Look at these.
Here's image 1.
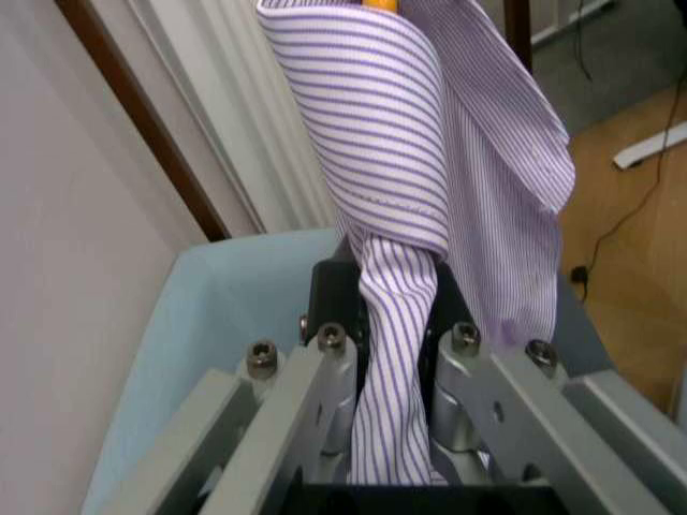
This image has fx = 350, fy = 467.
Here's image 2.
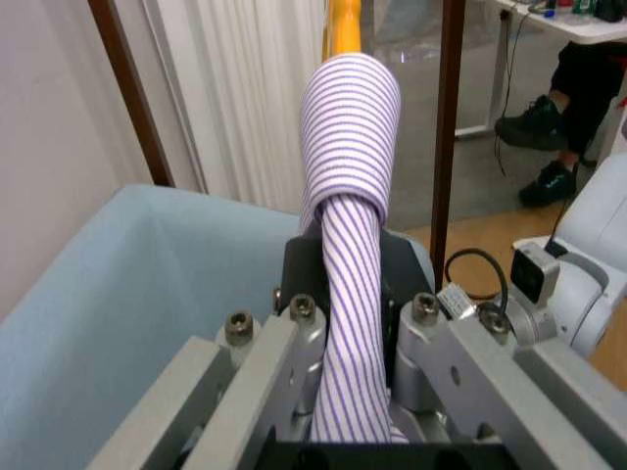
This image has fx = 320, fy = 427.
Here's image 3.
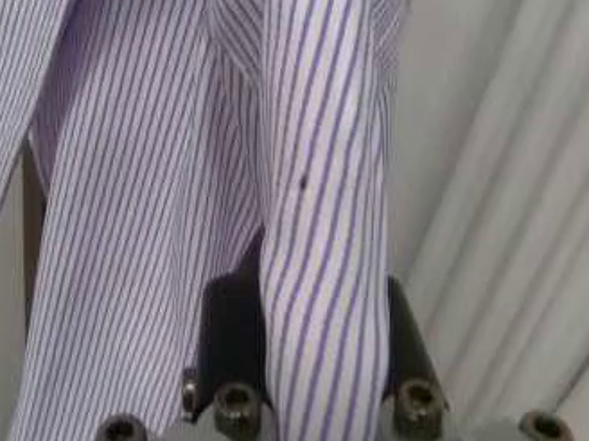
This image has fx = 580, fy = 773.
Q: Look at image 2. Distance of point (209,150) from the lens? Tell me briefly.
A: Its depth is about 109.7 cm.
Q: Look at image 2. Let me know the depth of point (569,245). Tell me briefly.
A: It's about 45.5 cm away.
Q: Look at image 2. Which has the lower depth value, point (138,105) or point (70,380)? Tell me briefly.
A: Point (70,380) is closer.
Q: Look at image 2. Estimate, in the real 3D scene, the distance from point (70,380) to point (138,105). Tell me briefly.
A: That's roughly 42.7 cm.
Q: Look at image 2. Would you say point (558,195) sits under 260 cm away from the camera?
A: yes
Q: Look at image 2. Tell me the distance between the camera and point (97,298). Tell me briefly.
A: The depth is 52.0 cm.
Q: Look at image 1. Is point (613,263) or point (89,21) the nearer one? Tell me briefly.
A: Point (89,21) is closest.
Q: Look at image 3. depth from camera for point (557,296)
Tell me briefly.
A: Close to 55.3 cm.
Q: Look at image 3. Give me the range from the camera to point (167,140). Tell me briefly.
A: Close to 16.5 cm.
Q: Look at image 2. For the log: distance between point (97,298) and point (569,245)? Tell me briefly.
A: It comes to 73.1 cm.
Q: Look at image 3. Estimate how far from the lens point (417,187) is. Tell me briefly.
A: Close to 62.5 cm.
